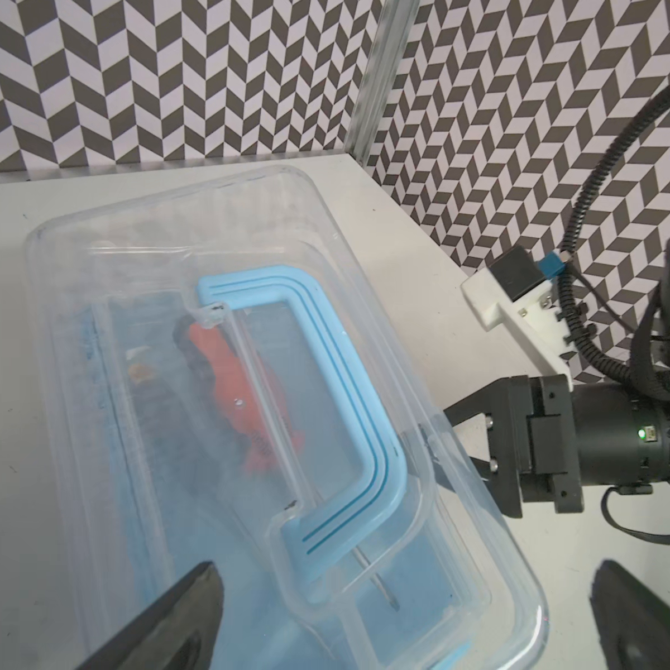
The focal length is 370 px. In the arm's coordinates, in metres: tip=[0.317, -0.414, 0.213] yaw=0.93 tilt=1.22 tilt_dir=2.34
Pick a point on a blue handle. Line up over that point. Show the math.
Blue handle: pixel (344, 405)
Spot straight below the gripper: (248, 641)
Offset right in the image ~ 0.004 m
Offset up in the image ~ 0.070 m
Image right, in the arm's axes = (cos(yaw), sin(yaw)) = (cos(0.93), sin(0.93)) = (0.598, 0.802)
Image up, in the arm's axes = (-sin(yaw), cos(yaw)) = (-0.802, 0.598)
Move = offset right * image right + offset up * image up = 0.004 * (0.598, 0.802) + 0.070 * (-0.802, 0.598) = (-0.054, 0.045) m
Goal = tip + move = (0.317, -0.414) + (-0.054, 0.045) = (0.263, -0.369) m
Length of the move = sqrt((-0.054)**2 + 0.045**2) = 0.070 m
Lined up before the move (within 0.02 m)? 0.070 >= 0.02, so no
